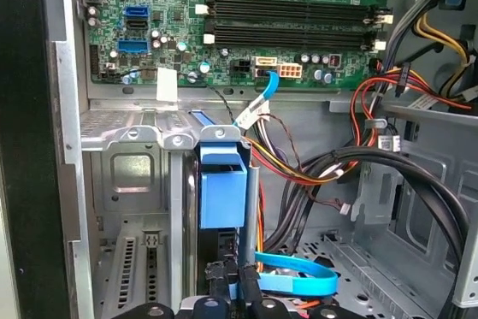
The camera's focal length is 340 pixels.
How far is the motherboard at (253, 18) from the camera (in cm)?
27.3
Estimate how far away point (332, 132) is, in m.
0.327
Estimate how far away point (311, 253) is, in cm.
32.5
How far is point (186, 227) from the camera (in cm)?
16.4
